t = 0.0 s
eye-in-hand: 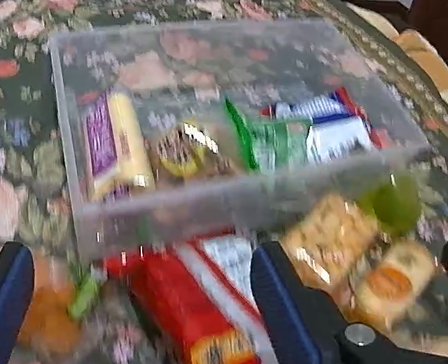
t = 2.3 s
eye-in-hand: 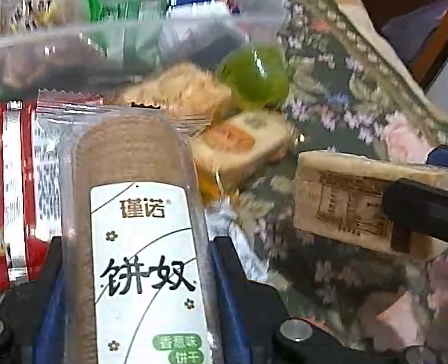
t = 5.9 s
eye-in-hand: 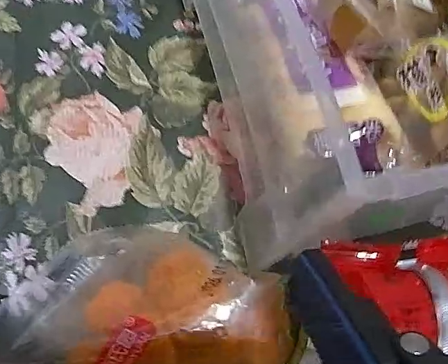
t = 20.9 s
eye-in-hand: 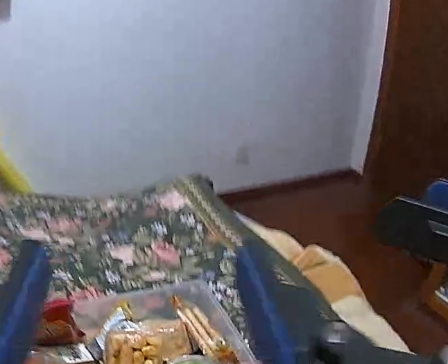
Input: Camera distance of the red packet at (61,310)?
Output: 34.8 cm
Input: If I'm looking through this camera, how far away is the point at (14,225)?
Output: 66.5 cm
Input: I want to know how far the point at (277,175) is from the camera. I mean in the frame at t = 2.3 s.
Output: 27.7 cm
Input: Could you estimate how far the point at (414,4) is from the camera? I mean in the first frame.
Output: 207.1 cm
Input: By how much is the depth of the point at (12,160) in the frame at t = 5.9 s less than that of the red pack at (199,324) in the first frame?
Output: 4.6 cm
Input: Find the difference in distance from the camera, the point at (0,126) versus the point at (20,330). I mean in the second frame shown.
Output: 13.5 cm
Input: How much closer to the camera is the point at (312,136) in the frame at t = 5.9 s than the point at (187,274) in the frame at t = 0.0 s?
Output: 8.2 cm
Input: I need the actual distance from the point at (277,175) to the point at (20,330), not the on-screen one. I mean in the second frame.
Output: 21.8 cm
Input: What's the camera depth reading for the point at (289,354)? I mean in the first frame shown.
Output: 8.6 cm
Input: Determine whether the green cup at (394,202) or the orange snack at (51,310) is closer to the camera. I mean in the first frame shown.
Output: The orange snack
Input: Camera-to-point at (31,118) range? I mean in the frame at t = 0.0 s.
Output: 32.2 cm
